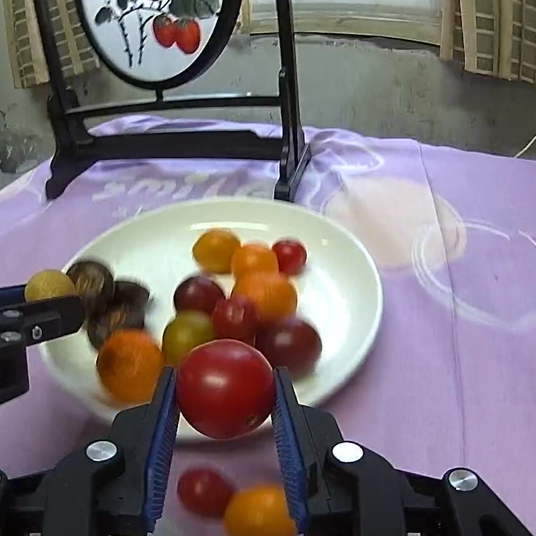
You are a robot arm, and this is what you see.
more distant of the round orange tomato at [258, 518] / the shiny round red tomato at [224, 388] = round orange tomato
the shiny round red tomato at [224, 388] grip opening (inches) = 1.1
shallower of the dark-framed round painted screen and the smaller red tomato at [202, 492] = smaller red tomato
